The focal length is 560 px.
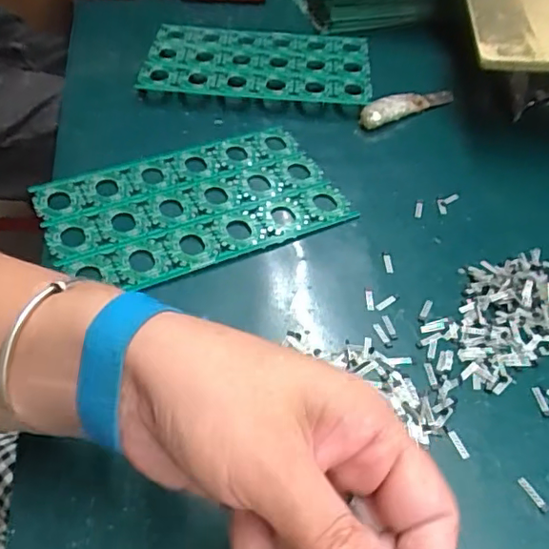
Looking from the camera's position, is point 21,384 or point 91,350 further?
point 21,384

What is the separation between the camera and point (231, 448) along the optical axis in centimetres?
16.5

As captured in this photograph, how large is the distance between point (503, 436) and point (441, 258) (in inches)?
5.16

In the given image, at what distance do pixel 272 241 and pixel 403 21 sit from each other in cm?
42.2

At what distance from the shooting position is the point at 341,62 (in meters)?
0.550

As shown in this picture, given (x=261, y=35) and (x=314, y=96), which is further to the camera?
(x=261, y=35)

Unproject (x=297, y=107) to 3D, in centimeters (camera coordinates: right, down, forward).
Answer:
(2.1, -15.0, 50.3)

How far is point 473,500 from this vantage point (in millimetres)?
267

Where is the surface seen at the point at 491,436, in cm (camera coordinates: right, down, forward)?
(11.3, 8.4, 29.1)

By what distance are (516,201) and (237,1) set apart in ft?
1.459

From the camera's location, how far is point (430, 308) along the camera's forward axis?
0.349 metres

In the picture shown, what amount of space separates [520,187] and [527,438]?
0.719ft

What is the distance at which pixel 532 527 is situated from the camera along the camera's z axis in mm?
262

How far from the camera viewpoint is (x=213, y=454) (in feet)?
0.547

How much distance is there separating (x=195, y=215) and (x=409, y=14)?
1.412ft

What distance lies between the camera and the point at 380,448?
0.182 meters

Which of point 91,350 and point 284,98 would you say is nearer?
point 91,350

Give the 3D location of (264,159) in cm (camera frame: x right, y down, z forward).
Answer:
(-0.8, -9.1, 44.4)

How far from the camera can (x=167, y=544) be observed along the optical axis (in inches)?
9.93

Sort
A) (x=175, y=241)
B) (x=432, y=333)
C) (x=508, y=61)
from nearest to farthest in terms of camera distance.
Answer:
(x=432, y=333) → (x=175, y=241) → (x=508, y=61)

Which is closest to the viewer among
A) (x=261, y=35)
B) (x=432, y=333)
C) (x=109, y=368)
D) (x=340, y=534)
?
(x=340, y=534)

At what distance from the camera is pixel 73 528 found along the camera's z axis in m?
0.254

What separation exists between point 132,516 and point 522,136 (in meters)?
0.435
